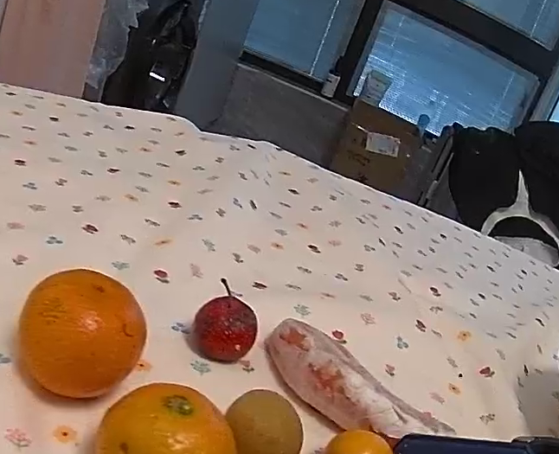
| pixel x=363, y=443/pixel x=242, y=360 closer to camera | Pixel x=363, y=443. |
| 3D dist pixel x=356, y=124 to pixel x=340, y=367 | 2.4 m. |
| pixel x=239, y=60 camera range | 2.8 m. |
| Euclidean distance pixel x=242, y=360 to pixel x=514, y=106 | 2.7 m. |
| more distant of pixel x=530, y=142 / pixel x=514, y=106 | Pixel x=514, y=106. |
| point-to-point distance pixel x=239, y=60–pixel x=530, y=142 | 1.8 m. |
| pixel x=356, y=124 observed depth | 2.5 m. |
